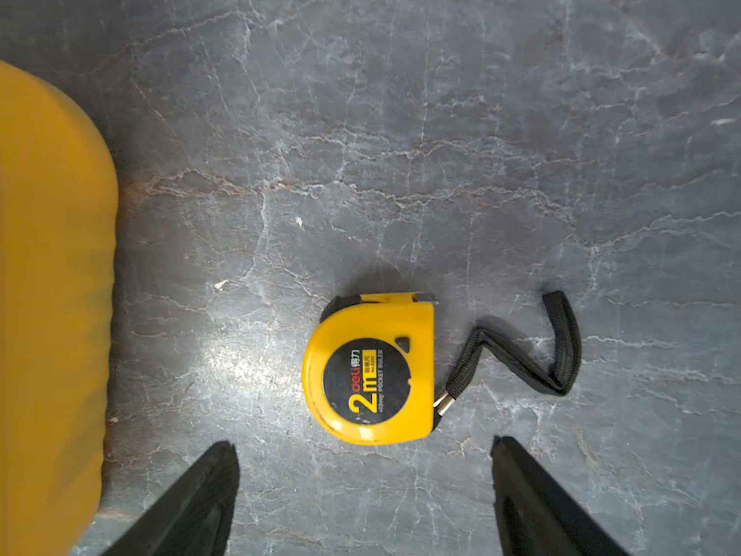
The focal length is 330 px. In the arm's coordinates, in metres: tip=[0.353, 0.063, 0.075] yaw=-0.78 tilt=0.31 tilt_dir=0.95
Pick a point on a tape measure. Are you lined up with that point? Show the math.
Tape measure: pixel (370, 352)
Where the gripper would land: (368, 395)
Offset right in the picture ≈ 0.000 m
Offset up in the picture ≈ 0.017 m
Picture right, in the arm's axes = (cos(yaw), sin(yaw)) = (cos(-0.78), sin(-0.78)) = (0.711, -0.703)
Picture up, in the arm's axes = (-sin(yaw), cos(yaw)) = (0.703, 0.711)
Move = offset right × picture right + offset up × picture up = 0.000 × (0.711, -0.703) + 0.017 × (0.703, 0.711) = (0.012, 0.012) m
Target = tip + move = (0.353, 0.063) + (0.012, 0.012) = (0.365, 0.075) m
Distance to move = √(0.012² + 0.012²) = 0.017 m
Lined up (within 0.02 m)? 0.017 < 0.02, so yes
